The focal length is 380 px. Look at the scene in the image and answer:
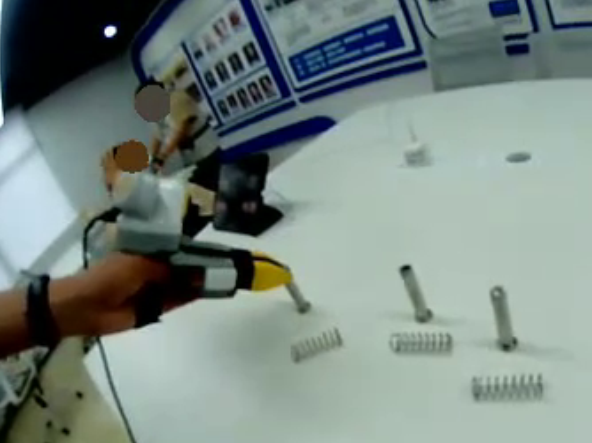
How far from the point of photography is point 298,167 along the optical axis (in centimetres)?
95.1

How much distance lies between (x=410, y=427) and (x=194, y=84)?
411.1cm

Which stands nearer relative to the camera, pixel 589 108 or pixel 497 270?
pixel 497 270

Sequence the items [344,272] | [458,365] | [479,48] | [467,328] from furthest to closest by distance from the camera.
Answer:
[479,48]
[344,272]
[467,328]
[458,365]

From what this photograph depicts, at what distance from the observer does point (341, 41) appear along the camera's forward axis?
96.89 inches

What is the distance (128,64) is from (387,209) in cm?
499.5

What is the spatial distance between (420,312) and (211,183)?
231.7 centimetres

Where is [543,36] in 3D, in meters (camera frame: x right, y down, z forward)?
(0.629, -0.573, 0.797)

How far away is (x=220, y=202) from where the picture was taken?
0.816m

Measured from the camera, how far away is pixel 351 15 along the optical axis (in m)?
2.281

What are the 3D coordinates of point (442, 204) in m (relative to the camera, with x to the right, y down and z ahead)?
(0.190, -0.026, 0.466)

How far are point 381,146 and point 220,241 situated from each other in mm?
398

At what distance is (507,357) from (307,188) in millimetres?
586

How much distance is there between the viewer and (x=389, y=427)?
0.232 m

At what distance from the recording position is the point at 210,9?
303.7 cm

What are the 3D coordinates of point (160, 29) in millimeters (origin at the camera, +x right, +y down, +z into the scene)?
(-1665, -2169, 3623)

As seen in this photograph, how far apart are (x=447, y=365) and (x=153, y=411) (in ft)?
1.160

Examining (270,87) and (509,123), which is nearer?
(509,123)

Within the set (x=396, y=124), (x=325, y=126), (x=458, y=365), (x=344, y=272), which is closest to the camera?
(x=458, y=365)

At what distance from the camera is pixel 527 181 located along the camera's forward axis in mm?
419

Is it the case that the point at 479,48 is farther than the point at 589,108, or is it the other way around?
the point at 479,48

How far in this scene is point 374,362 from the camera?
0.966ft

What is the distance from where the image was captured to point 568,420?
16.0 centimetres
